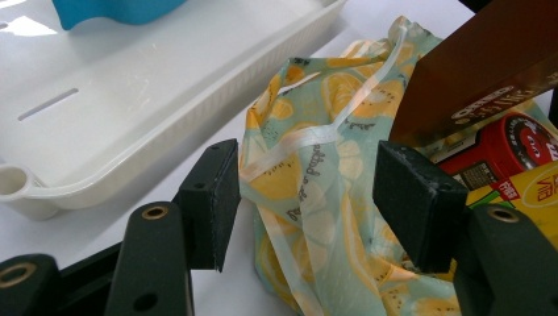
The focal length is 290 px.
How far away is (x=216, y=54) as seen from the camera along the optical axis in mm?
231

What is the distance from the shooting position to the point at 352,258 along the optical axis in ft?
0.352

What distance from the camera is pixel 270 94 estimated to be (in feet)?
0.607

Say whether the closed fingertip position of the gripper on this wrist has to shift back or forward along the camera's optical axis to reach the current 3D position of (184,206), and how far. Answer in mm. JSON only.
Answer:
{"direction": "back", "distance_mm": 39}

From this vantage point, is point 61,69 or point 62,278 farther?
point 61,69

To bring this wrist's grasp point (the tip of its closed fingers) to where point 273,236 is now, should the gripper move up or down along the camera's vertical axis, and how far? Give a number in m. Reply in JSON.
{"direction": "down", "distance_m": 0.037}

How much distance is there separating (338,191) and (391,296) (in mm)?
75

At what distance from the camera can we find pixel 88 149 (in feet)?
0.548

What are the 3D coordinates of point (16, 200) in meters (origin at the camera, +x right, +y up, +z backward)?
(-0.108, -0.018, -0.117)

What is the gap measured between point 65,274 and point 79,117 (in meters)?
0.144

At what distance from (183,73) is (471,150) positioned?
0.221 m

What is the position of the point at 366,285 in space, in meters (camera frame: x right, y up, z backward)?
(0.033, -0.047, -0.106)

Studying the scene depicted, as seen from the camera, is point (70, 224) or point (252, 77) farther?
point (252, 77)

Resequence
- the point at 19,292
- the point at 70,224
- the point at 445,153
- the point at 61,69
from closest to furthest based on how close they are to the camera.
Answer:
the point at 19,292 → the point at 70,224 → the point at 61,69 → the point at 445,153

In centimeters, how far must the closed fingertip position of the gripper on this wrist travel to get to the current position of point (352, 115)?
6.7

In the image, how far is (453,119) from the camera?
0.665 ft

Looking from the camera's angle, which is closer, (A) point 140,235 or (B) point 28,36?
(A) point 140,235

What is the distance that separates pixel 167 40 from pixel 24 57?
90 mm

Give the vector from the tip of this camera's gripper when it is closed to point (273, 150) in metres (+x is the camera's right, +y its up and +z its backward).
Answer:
(-0.013, 0.005, -0.021)

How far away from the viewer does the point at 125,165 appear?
142 millimetres

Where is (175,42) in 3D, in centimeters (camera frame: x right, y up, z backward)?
(-8.1, 9.0, -22.2)

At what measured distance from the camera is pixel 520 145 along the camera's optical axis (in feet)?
0.620

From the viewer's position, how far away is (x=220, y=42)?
238 millimetres

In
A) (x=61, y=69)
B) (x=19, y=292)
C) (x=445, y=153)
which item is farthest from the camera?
(x=445, y=153)

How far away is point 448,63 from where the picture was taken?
18.6 cm

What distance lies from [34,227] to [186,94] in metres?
0.117

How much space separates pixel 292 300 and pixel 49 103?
0.184 m
